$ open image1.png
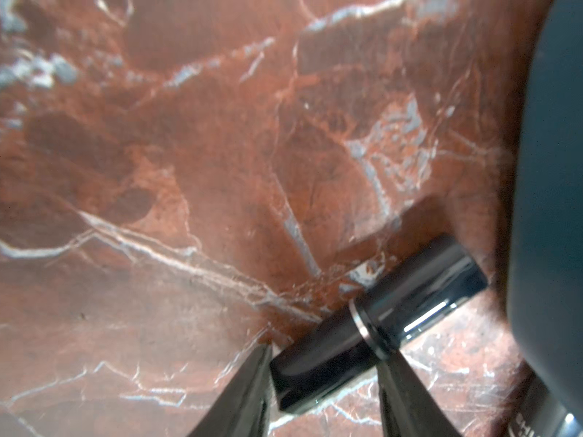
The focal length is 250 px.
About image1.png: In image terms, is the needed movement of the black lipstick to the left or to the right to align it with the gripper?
left
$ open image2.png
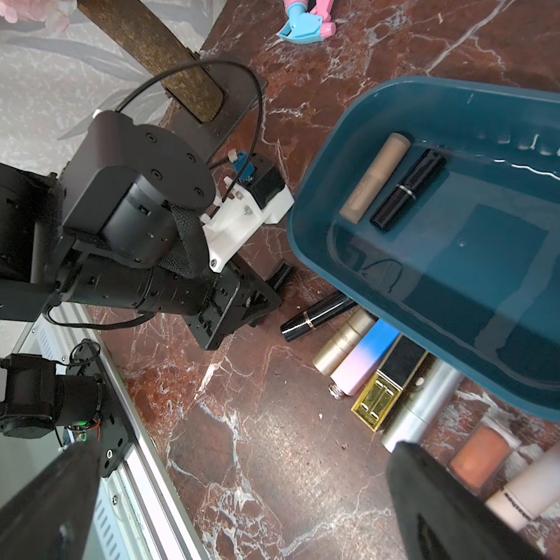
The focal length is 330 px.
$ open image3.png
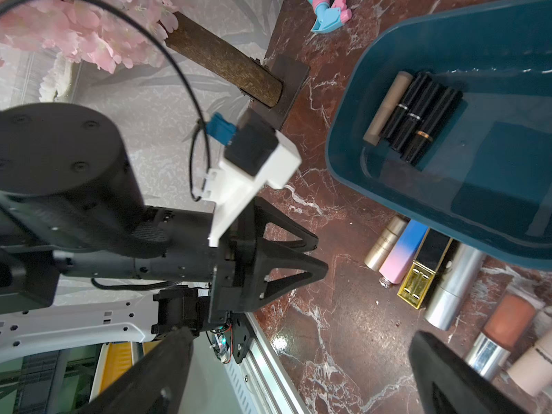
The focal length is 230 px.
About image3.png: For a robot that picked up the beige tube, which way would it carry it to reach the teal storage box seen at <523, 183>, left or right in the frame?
right
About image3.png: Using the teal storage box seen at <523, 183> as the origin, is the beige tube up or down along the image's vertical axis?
up
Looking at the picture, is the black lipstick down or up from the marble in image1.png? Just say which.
down
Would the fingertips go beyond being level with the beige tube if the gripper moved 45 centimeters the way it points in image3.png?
yes
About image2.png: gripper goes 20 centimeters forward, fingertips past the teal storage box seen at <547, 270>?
yes
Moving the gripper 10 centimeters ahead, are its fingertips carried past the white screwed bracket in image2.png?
no
